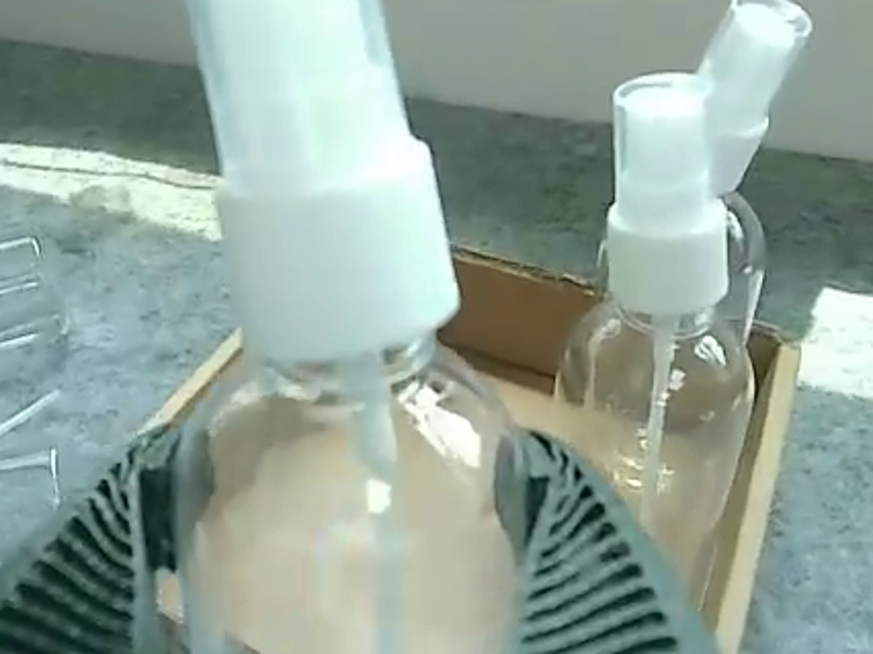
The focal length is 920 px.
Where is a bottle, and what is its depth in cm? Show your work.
Pixel: (652, 368)
Edge pixels: (586, 315), (743, 347)
Apparent size = √((743 - 586)² + (347 - 315)²) = 160 px
Real size ≈ 3.2 cm
Distance from the camera = focal length · real size / apparent size = 920 · 3.2 / 160 = 18.4 cm
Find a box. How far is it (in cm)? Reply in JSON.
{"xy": [511, 327], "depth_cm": 30.8}
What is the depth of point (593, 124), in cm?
46.9
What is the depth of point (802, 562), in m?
0.257
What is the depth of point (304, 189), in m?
0.085
